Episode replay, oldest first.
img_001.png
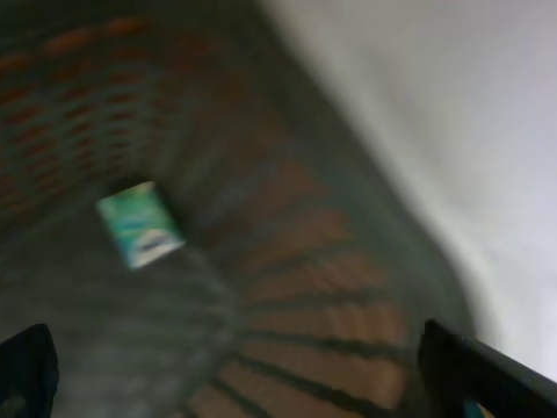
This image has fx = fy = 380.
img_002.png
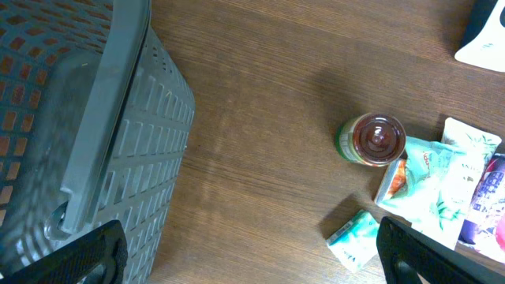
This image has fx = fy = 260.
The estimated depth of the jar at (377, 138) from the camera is 0.31 meters.
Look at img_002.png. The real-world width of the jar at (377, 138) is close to 0.08 meters.
